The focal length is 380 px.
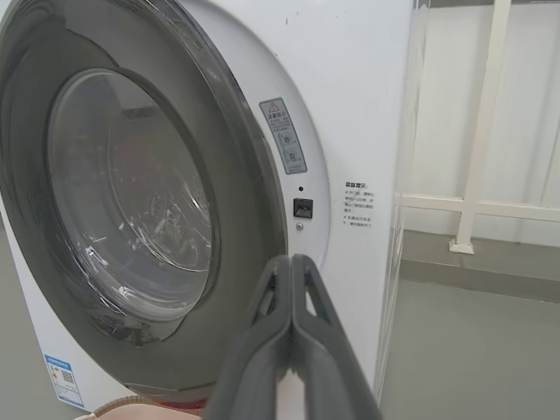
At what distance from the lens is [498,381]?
79.8cm

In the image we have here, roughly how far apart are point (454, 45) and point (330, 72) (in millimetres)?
1053

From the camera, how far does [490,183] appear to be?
4.298 ft

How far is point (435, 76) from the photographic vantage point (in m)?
1.250

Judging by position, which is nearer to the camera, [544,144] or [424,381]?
[424,381]

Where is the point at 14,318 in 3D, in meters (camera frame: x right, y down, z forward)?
(-0.765, 0.311, 1.054)

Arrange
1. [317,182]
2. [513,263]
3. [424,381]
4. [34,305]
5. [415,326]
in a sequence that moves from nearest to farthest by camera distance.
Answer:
[317,182], [34,305], [424,381], [415,326], [513,263]

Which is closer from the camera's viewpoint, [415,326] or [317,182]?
[317,182]

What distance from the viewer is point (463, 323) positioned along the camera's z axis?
3.309ft

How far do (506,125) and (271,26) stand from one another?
1.157 meters

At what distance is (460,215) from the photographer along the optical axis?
1.258 meters

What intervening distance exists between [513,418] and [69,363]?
0.846m

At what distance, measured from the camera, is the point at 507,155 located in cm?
127.1

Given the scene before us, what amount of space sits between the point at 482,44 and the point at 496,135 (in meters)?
0.290

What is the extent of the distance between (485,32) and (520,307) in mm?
829

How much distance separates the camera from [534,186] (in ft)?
4.146

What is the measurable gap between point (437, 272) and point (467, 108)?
21.09 inches

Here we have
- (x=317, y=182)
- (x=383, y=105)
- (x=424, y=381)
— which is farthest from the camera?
(x=424, y=381)

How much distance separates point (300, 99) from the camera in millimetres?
387

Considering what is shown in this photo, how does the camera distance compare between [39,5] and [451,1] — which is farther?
[451,1]

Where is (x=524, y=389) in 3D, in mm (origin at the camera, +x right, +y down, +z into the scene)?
(517, 381, 771)

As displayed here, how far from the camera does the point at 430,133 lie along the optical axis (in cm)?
129.8

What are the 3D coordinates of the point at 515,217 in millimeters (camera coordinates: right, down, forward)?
(752, 24, 1211)
